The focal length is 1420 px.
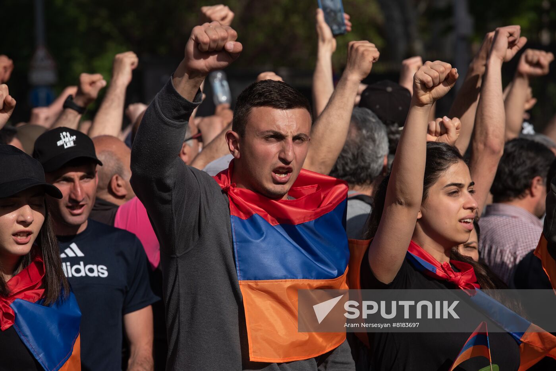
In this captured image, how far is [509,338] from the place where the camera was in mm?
6262

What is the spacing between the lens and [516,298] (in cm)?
693

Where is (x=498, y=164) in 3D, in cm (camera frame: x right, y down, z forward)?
(120, -12, 771)

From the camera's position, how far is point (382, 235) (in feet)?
18.7

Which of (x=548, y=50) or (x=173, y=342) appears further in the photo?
(x=548, y=50)

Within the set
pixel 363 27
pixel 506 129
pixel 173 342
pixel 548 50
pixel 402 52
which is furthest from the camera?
pixel 363 27

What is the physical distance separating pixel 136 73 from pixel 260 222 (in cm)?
2093

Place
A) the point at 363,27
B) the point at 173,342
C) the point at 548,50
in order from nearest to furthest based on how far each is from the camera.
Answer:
the point at 173,342, the point at 548,50, the point at 363,27

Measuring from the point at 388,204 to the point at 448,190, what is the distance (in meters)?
0.70

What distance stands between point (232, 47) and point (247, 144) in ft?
3.18

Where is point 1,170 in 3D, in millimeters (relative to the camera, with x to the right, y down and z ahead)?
(-1130, -62, 5812)

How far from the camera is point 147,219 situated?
7.87 metres

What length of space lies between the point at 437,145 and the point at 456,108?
1788 mm

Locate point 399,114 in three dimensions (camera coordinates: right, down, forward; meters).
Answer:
(0.79, -0.46, 9.22)

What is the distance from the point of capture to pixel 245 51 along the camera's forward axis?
159ft

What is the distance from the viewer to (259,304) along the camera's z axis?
5355mm

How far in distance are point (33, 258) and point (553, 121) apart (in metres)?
6.59

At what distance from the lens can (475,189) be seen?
7531 millimetres

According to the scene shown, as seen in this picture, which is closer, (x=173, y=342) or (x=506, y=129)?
(x=173, y=342)

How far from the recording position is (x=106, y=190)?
8.96m

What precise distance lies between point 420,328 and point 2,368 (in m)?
1.73

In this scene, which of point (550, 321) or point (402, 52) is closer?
point (550, 321)

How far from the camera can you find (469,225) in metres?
6.32
